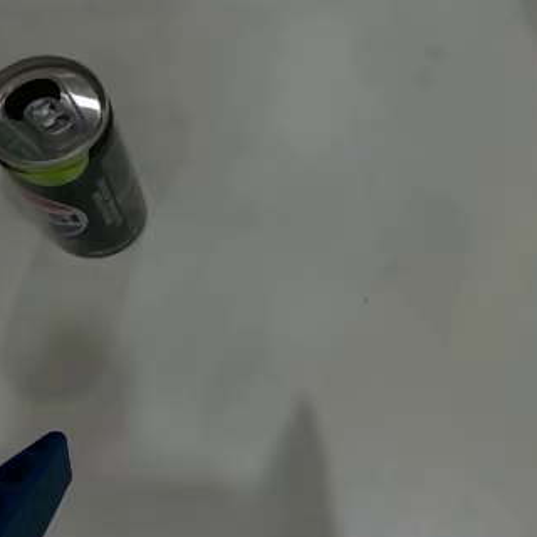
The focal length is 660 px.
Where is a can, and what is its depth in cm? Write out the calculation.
Location: (57, 136)
Opposite edges: (20, 191), (113, 121)
Size in pixels = √((113 − 20)² + (191 − 121)²) = 116 px
Real size ≈ 4.8 cm
Distance from the camera = focal length × real size ÷ size in pixels = 660 × 4.8 ÷ 116 = 27.3 cm
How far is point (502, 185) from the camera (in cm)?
38.3
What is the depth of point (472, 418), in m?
0.33
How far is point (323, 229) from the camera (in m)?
0.36
